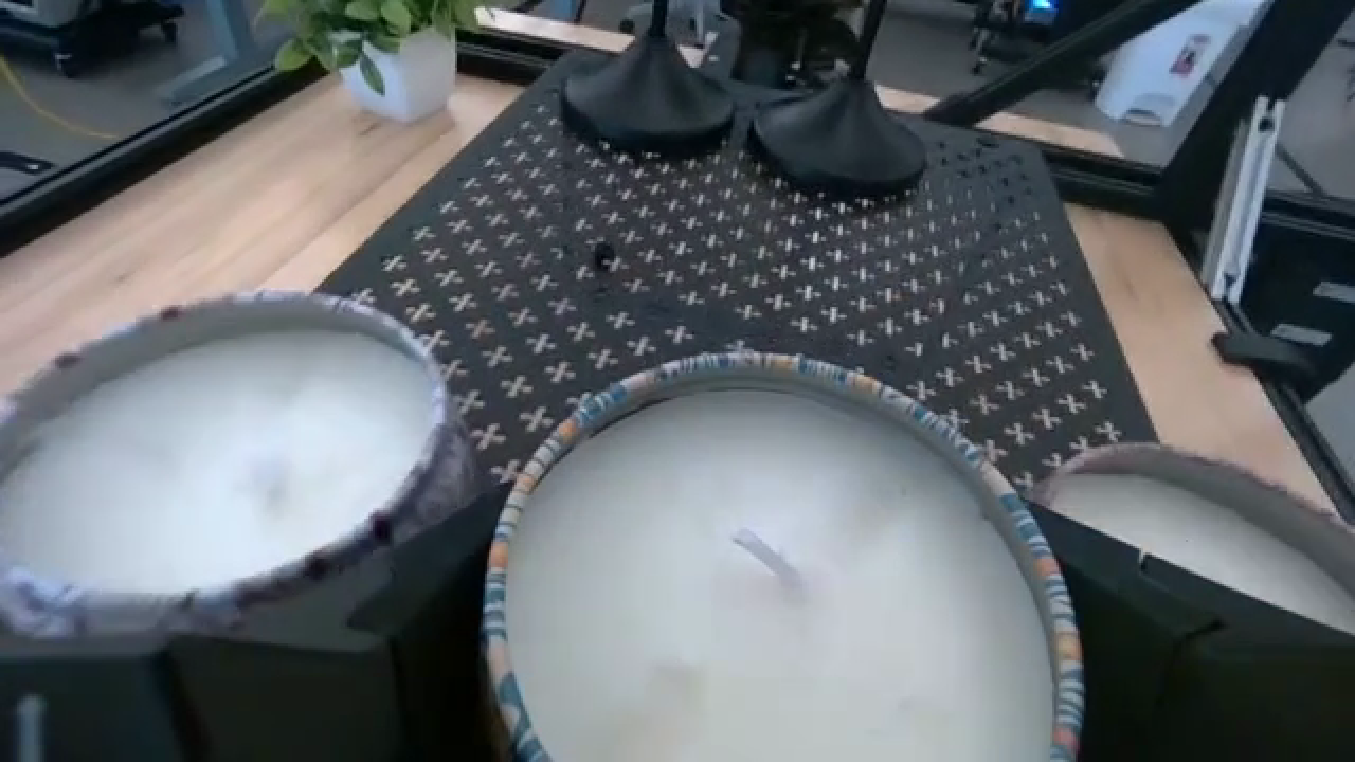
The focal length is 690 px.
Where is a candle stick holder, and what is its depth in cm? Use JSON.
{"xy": [642, 104], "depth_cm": 25.1}
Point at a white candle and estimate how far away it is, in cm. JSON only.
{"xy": [850, 646], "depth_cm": 7.6}
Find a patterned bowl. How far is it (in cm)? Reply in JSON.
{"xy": [53, 606], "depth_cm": 8.3}
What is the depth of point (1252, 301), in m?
0.598
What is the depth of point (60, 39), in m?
2.292
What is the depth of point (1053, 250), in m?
0.237
